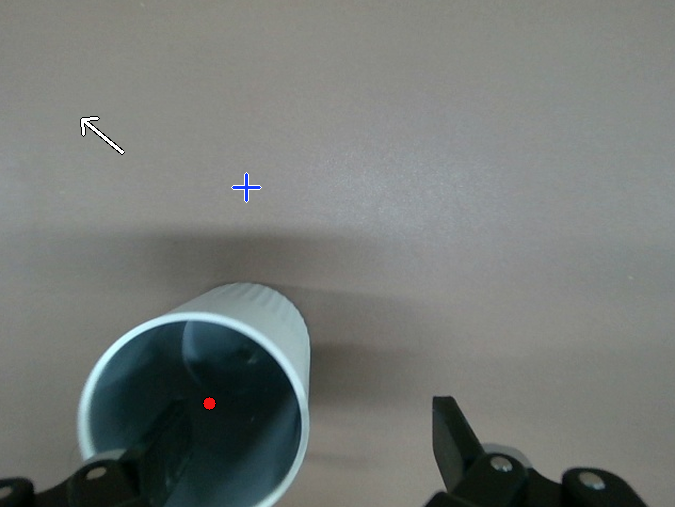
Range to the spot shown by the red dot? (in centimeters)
That's 22.1cm.
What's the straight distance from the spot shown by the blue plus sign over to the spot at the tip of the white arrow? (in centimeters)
Close to 9.6cm.
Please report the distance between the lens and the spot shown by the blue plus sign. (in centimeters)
Approximately 22.9cm.
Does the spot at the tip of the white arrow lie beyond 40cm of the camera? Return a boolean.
False
